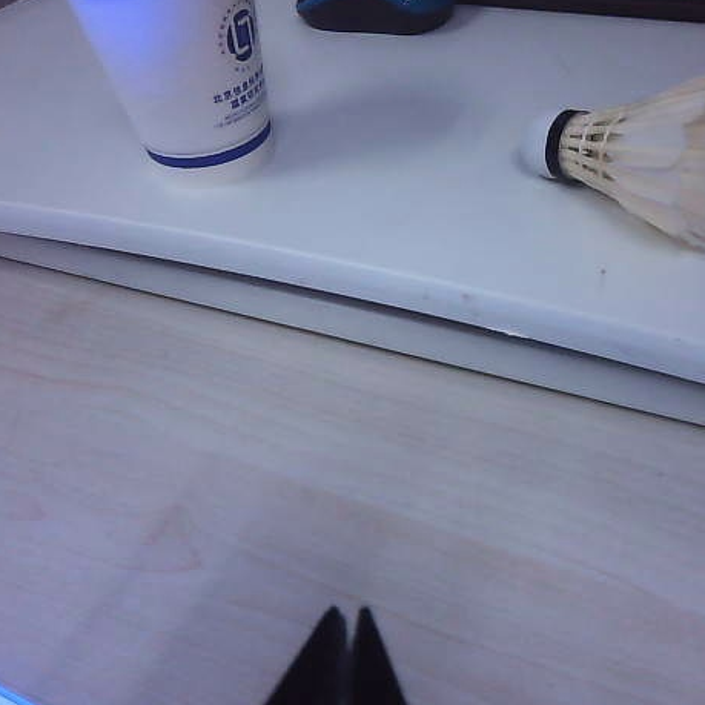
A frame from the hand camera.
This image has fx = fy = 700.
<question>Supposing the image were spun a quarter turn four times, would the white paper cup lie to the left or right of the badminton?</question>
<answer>left</answer>
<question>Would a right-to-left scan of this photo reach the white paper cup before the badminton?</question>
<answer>no</answer>
